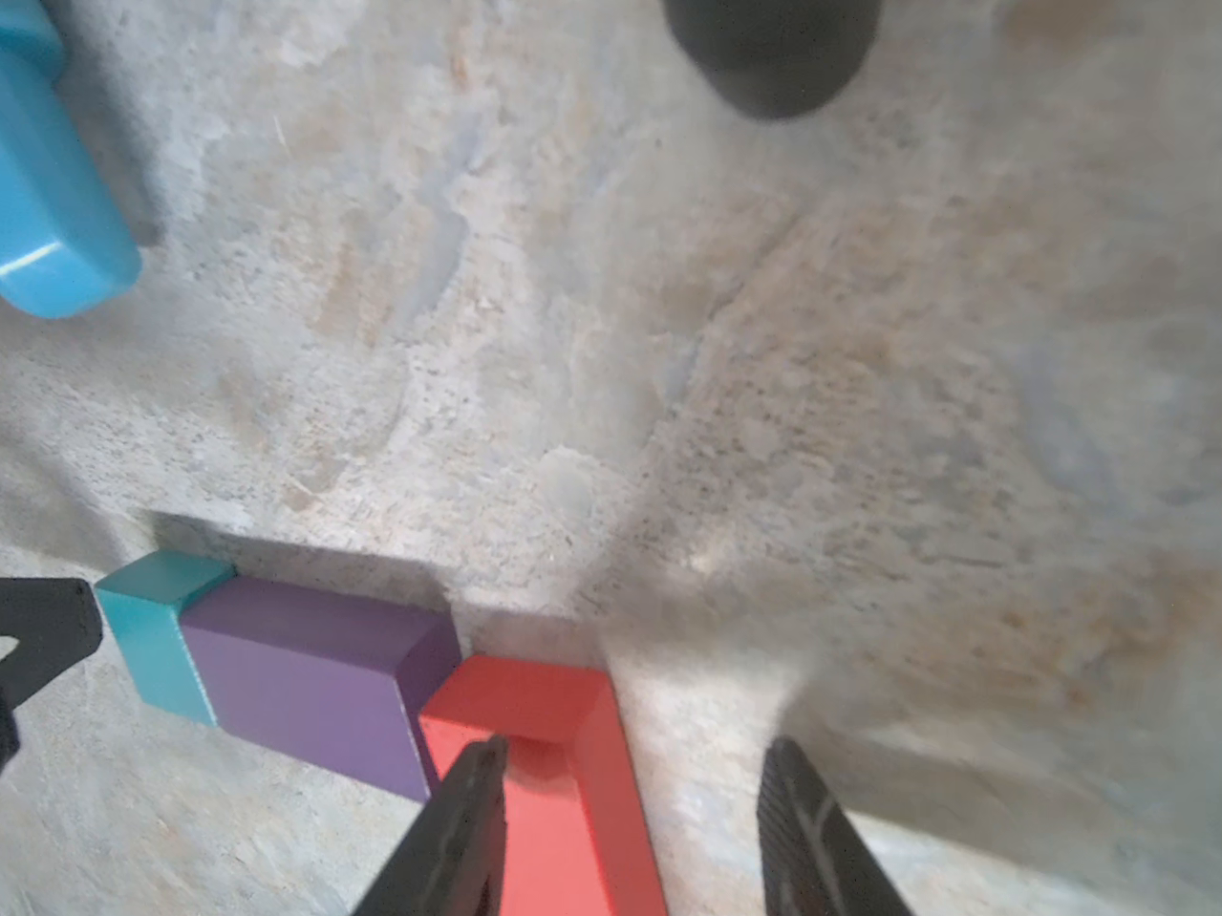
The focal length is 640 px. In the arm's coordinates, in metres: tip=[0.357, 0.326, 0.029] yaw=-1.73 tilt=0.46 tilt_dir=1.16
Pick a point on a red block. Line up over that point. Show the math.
Red block: at (564, 796)
Spot straight below the gripper: (666, 701)
Error right in the picture: about -0.008 m
Error up in the picture: about -0.005 m
Picture right, in the arm's axes = (cos(yaw), sin(yaw)) = (cos(-1.73), sin(-1.73)) = (-0.159, -0.987)
Picture up, in the arm's axes = (-sin(yaw), cos(yaw)) = (0.987, -0.159)
Move = error right * picture right + error up * picture up = -0.008 * (-0.159, -0.987) + (-0.005) * (0.987, -0.159) = (-0.004, 0.009) m
Target = tip + move = (0.357, 0.326) + (-0.004, 0.009) = (0.353, 0.335) m
Distance to move = sqrt((-0.004)^2 + 0.009^2) = 0.010 m
Lined up to begin with (within 0.02 m)? 0.010 < 0.02, so yes
